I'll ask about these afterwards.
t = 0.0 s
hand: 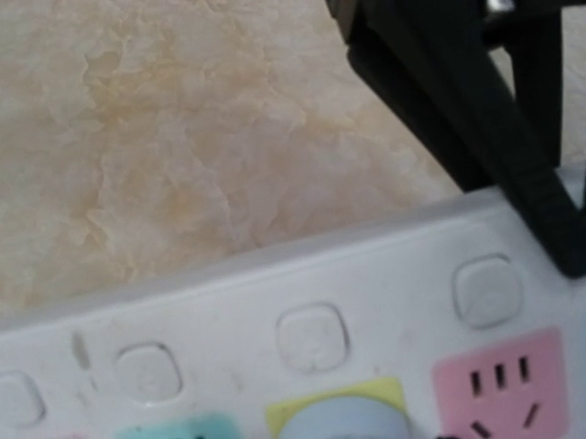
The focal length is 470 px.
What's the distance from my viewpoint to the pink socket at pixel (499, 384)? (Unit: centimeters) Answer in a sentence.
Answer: In this image, the depth of the pink socket at pixel (499, 384) is roughly 10.6 cm.
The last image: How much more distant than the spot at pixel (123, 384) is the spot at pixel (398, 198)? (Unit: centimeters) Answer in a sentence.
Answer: The spot at pixel (398, 198) is farther from the camera than the spot at pixel (123, 384) by 15.9 cm.
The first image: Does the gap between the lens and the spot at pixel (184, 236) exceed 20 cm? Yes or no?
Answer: yes
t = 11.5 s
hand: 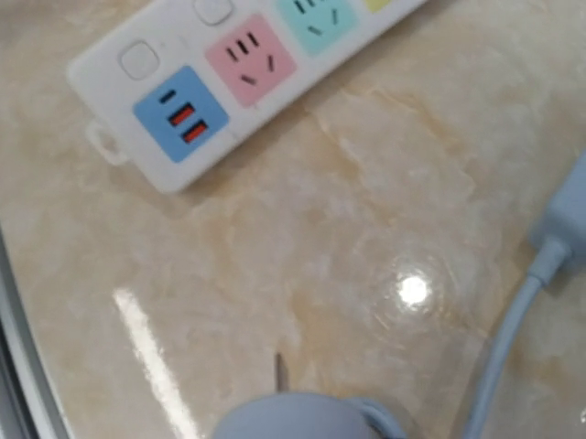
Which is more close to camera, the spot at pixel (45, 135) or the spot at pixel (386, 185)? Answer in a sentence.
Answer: Of the spot at pixel (45, 135) and the spot at pixel (386, 185), the shallower in depth is the spot at pixel (386, 185).
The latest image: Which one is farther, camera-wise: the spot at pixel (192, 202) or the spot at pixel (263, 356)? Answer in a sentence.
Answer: Seen from the camera, of the spot at pixel (192, 202) and the spot at pixel (263, 356) the further one is the spot at pixel (192, 202).
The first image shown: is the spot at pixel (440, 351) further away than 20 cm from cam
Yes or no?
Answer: no
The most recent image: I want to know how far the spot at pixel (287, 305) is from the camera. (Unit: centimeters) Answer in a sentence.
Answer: Along the camera's viewing axis, the spot at pixel (287, 305) is 21.2 cm out.
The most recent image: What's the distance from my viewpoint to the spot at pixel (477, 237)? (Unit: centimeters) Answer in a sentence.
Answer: The camera sees the spot at pixel (477, 237) at a depth of 20.6 cm.
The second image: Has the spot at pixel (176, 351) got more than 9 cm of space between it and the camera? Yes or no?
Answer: yes
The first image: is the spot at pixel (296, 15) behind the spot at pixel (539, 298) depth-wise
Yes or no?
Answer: yes
